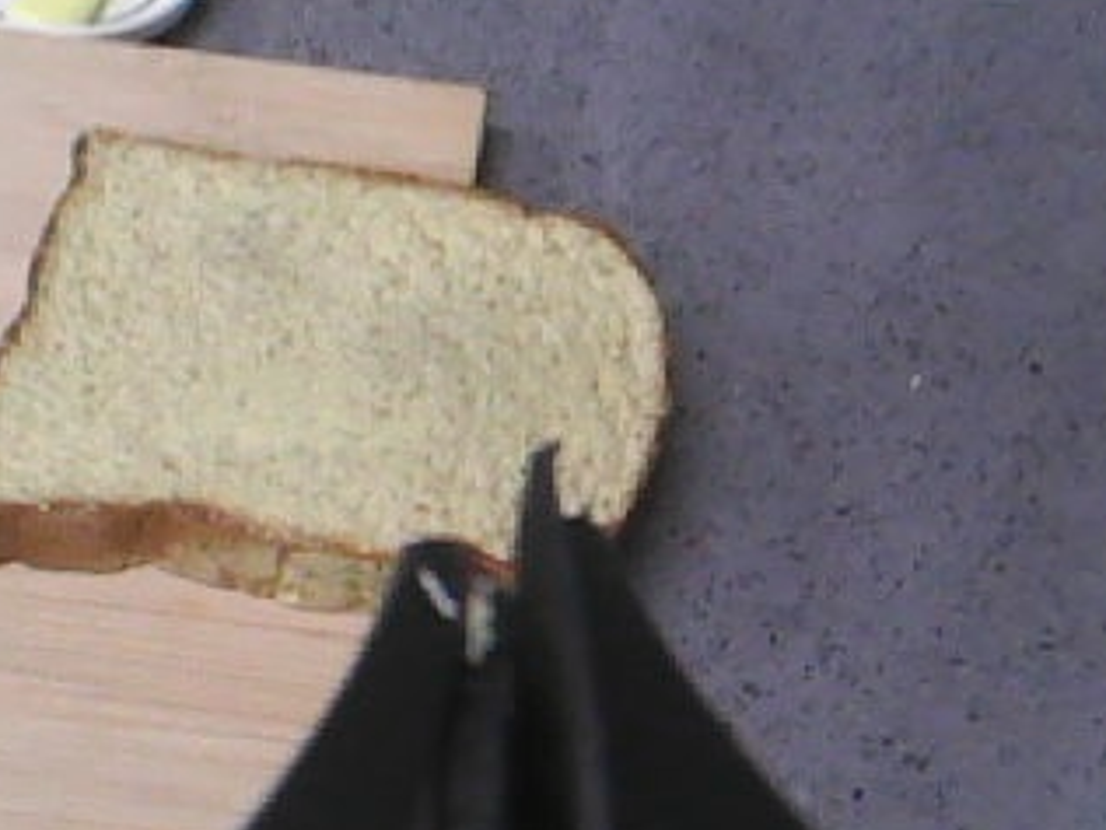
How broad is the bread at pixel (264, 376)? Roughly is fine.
14 centimeters or so.
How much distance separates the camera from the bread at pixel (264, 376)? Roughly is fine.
Around 36 centimeters.
